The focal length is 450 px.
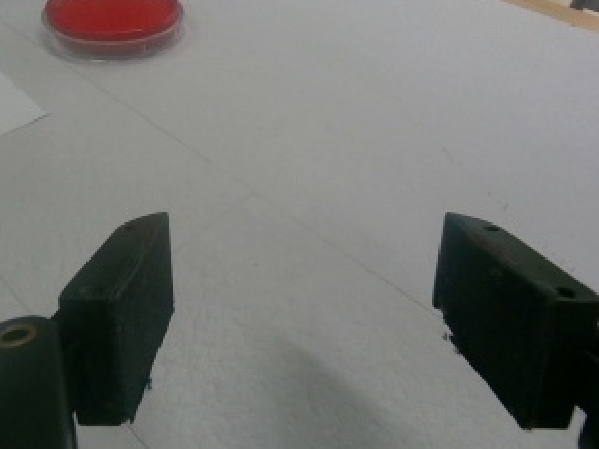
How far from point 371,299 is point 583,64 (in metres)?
0.245

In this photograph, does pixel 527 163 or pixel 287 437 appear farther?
pixel 527 163

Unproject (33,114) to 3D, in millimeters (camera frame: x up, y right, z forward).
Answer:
(52, -125, 201)

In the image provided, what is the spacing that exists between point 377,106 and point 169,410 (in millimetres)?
180

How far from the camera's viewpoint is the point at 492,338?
0.082m

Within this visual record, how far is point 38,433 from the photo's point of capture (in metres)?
0.046

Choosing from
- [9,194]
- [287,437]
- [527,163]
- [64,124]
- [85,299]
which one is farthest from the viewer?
[527,163]

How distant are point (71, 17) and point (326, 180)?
175mm

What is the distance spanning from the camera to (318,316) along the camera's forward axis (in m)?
0.150

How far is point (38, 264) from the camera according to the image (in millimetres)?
148

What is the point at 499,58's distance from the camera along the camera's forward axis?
291 mm

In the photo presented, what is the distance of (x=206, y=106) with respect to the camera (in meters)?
0.221

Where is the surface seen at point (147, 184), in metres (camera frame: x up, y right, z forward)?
(0.017, -0.063, 0.180)

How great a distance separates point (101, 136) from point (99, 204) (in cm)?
4.3

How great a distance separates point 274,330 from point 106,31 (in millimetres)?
189

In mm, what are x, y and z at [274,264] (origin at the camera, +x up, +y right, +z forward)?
(-14, -9, 162)

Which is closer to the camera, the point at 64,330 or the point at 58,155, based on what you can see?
the point at 64,330

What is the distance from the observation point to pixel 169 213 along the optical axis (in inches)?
6.76

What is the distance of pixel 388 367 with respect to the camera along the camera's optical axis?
0.141 metres

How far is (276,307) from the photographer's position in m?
0.150

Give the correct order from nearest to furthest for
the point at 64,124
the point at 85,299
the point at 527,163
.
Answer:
the point at 85,299 < the point at 64,124 < the point at 527,163

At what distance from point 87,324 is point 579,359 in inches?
2.90

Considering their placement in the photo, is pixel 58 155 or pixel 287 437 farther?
pixel 58 155
